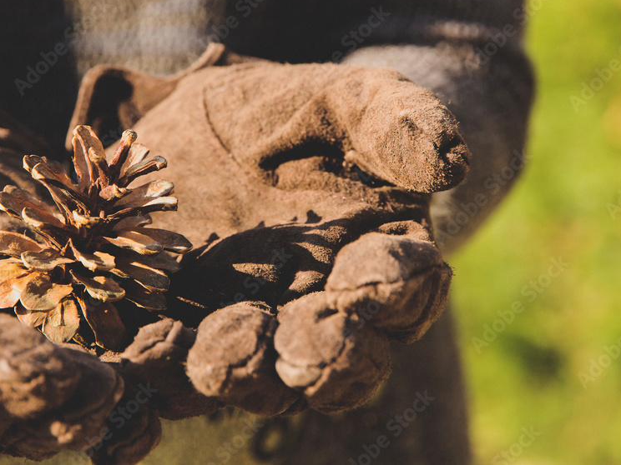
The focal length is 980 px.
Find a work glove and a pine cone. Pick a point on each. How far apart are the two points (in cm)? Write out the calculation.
Work glove: pixel (292, 218), depth ~ 38.2 cm
Pine cone: pixel (84, 244), depth ~ 36.0 cm
Gap across the image ~ 7.7 cm
Depth gap = 38.2 - 36.0 = 2.2 cm
Distance = sqrt(gap across the image**2 + depth gap**2) = sqrt(7.7**2 + 2.2**2) = 8.0 cm
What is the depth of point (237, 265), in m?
0.365
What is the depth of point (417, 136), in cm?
35.0
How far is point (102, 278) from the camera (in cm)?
35.2
